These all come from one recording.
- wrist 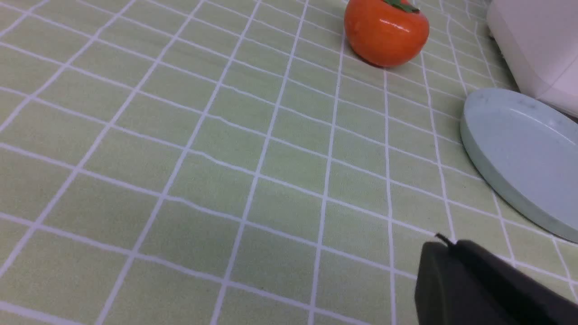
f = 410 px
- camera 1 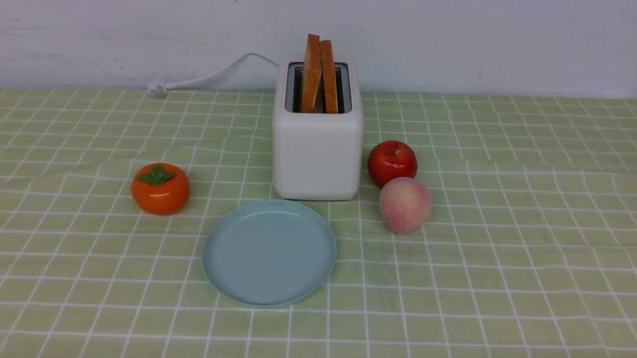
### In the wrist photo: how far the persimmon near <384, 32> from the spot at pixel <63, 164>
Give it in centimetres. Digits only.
28.5

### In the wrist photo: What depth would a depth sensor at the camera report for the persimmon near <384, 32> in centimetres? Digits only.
37.2

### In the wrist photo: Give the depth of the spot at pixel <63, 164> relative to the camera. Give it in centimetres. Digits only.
21.8

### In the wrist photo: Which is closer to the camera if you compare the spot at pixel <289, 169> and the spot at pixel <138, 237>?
spot at pixel <138, 237>

